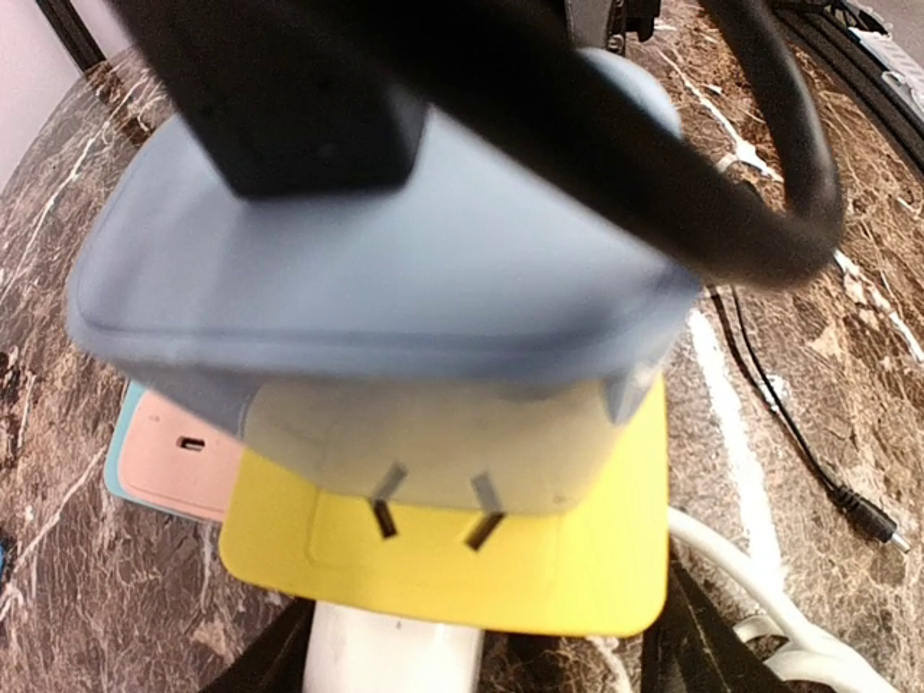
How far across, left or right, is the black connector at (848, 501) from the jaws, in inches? right: 5.1 inches
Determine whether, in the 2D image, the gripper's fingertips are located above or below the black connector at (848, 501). below
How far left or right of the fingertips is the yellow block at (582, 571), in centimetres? right: 1.7 centimetres
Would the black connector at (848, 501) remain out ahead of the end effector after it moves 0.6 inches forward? yes
